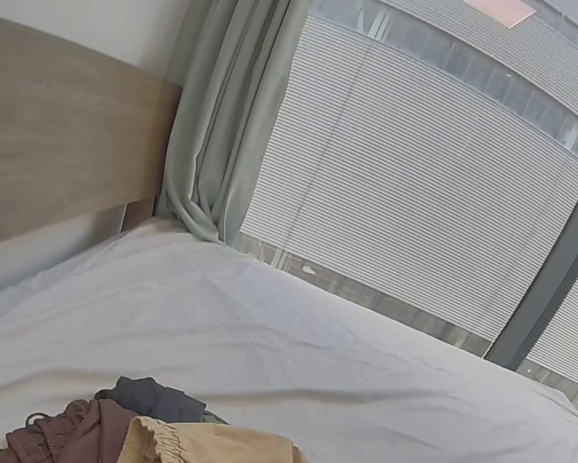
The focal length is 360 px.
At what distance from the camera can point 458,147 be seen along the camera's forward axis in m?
1.329

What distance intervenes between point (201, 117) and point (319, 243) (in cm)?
65.0

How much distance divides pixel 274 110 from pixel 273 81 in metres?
0.101

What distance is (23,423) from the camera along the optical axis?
36.4 centimetres

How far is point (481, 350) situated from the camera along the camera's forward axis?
1.493 meters

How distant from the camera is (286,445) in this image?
0.447 meters

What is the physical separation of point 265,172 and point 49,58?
884mm

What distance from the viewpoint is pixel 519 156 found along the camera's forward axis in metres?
1.315

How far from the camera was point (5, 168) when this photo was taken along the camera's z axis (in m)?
0.560

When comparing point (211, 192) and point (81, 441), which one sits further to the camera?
point (211, 192)

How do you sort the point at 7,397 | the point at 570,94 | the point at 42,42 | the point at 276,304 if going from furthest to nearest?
the point at 570,94 → the point at 276,304 → the point at 42,42 → the point at 7,397

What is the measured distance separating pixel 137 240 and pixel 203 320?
1.319 ft

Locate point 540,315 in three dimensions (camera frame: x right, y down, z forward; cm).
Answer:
(107.0, 31.5, 130.4)

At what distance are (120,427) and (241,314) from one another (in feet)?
1.730

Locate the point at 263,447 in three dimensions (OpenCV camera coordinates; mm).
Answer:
(-36, 291, 432)

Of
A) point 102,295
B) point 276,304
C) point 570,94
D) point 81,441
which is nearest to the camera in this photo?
point 81,441

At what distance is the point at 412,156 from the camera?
134.9cm

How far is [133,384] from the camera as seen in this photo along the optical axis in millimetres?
462

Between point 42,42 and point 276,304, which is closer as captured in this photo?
point 42,42

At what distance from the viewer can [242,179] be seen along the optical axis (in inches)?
50.44

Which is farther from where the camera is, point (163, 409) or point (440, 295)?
point (440, 295)

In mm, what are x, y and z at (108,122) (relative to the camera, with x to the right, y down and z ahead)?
(-450, -289, 860)

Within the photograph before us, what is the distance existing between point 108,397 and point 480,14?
1654 millimetres
